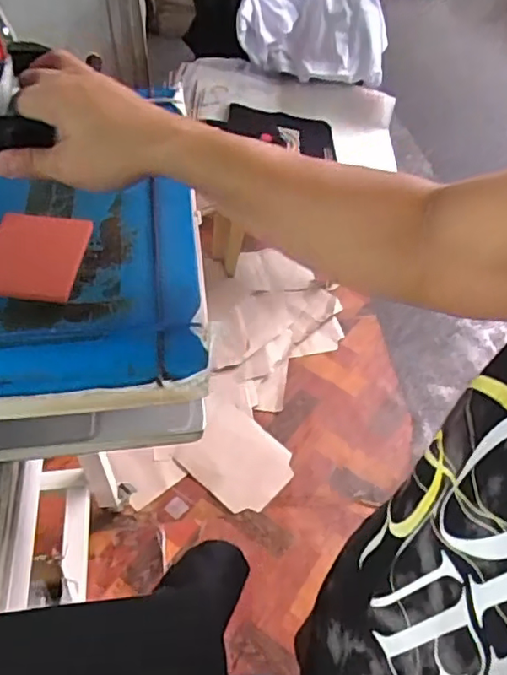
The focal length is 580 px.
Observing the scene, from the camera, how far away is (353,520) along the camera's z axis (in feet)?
4.564

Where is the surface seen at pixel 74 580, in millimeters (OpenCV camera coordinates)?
(-312, 425, 1031)

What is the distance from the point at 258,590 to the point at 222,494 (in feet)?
0.757

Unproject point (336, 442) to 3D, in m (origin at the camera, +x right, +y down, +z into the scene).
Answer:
(0.217, 0.275, 1.510)

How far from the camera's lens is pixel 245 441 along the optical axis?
1458 millimetres

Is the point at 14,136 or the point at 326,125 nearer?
the point at 14,136

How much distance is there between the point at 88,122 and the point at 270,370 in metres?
1.241

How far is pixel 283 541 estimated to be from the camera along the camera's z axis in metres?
1.336

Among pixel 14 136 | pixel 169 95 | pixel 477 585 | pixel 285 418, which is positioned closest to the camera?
pixel 477 585

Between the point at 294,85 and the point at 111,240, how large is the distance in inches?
48.53

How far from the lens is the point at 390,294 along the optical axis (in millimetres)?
445

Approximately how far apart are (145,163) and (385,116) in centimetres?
143.0

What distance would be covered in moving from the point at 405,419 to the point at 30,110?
133.3 cm

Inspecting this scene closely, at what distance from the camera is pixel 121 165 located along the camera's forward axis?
41.0cm

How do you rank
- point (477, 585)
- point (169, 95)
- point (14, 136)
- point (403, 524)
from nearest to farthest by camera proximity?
point (477, 585) < point (403, 524) < point (14, 136) < point (169, 95)

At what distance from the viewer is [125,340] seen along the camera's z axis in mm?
456

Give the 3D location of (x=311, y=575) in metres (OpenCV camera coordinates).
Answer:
(0.130, 0.529, 1.285)

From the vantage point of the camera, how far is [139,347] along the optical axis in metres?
0.455

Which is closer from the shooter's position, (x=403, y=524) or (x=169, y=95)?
(x=403, y=524)

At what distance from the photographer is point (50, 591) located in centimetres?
100.8

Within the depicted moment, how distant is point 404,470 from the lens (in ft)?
4.967

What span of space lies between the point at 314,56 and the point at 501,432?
1.531 metres

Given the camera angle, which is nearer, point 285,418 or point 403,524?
point 403,524
